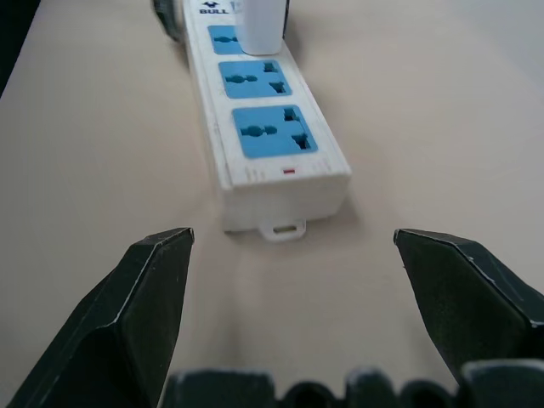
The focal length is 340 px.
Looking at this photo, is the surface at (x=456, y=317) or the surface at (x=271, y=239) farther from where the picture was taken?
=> The surface at (x=271, y=239).
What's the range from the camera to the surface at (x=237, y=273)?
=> 0.153 m.
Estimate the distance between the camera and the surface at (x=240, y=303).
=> 0.144 m.
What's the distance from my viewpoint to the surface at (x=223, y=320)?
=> 0.139 m.
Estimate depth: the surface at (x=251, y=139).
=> 0.157 m.
